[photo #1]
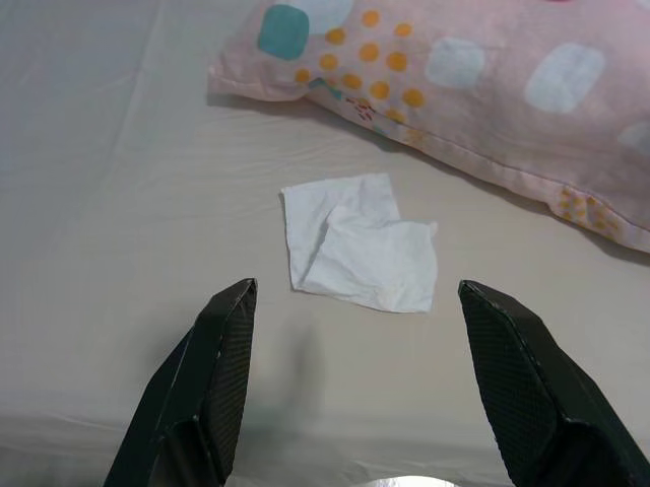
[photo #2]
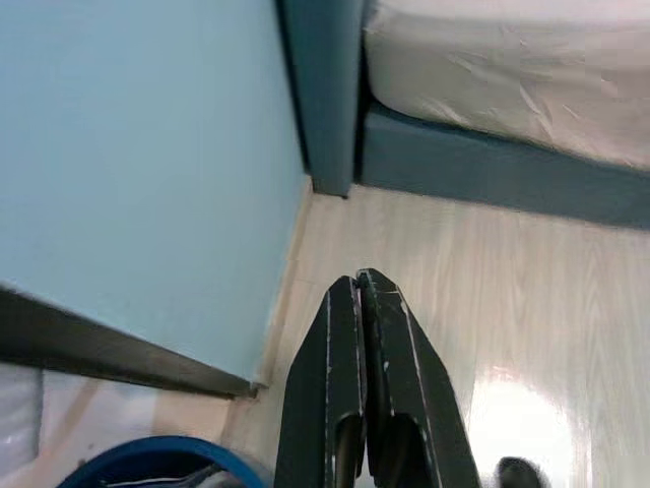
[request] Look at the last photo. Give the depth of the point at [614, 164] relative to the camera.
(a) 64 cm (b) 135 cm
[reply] (a) 64 cm
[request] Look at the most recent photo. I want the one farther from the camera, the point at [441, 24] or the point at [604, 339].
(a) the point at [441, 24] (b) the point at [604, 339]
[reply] (b) the point at [604, 339]
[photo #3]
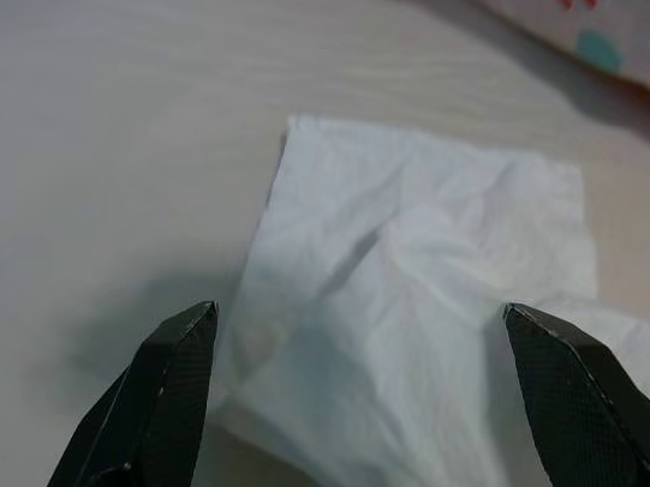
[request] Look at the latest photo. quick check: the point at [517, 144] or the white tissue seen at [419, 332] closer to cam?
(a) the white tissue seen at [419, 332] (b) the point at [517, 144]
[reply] (a) the white tissue seen at [419, 332]
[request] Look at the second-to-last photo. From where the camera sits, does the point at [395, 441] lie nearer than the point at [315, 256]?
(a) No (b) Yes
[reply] (b) Yes
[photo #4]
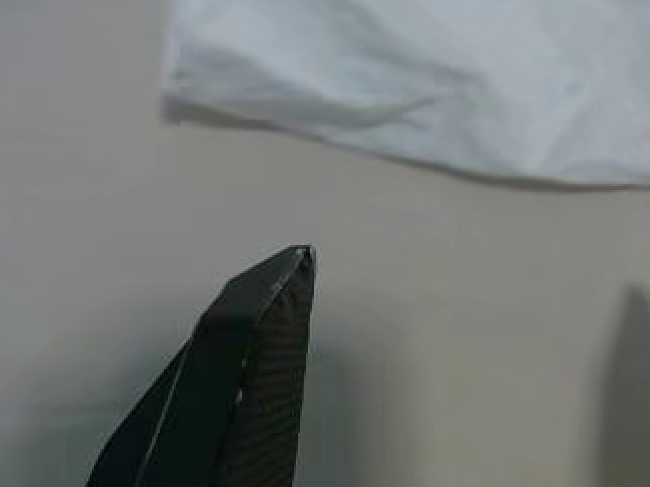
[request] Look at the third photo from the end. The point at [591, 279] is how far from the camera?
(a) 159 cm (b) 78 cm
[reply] (b) 78 cm
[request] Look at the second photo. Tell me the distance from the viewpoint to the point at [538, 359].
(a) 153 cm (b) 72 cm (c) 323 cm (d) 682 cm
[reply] (b) 72 cm
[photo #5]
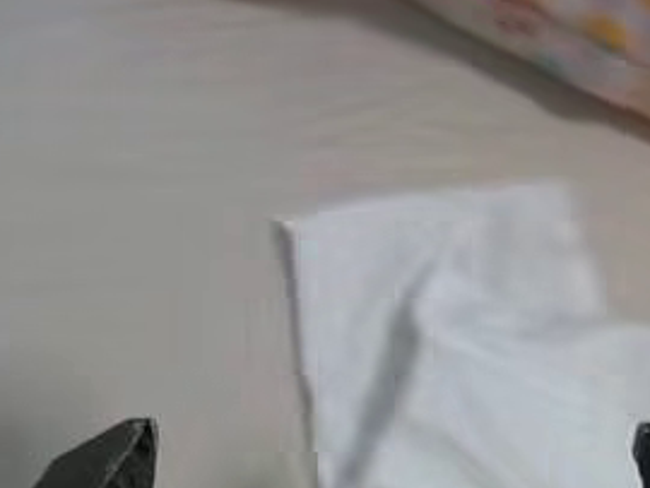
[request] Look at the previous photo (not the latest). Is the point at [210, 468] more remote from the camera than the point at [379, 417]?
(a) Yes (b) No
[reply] (b) No
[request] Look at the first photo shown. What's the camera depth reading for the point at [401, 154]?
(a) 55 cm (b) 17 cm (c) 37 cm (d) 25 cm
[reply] (c) 37 cm
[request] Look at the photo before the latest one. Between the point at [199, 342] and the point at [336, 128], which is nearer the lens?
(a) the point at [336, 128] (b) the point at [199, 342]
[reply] (b) the point at [199, 342]
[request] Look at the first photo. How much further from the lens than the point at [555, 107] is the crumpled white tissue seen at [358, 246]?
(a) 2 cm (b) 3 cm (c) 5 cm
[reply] (c) 5 cm
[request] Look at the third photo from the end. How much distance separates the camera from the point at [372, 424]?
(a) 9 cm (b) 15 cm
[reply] (a) 9 cm
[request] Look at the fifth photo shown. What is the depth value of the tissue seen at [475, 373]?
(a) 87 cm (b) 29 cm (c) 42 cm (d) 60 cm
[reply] (b) 29 cm
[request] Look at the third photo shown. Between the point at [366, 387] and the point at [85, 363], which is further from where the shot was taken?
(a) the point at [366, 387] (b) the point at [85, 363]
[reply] (b) the point at [85, 363]
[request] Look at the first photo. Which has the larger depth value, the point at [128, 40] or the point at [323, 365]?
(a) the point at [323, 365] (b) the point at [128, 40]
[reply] (b) the point at [128, 40]
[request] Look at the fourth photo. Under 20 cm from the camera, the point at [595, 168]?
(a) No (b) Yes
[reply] (b) Yes
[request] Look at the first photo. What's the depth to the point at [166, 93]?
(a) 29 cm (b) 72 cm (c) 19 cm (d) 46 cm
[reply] (d) 46 cm
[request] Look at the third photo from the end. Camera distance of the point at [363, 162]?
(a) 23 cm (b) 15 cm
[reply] (b) 15 cm
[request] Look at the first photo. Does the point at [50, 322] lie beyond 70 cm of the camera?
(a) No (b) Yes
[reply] (a) No
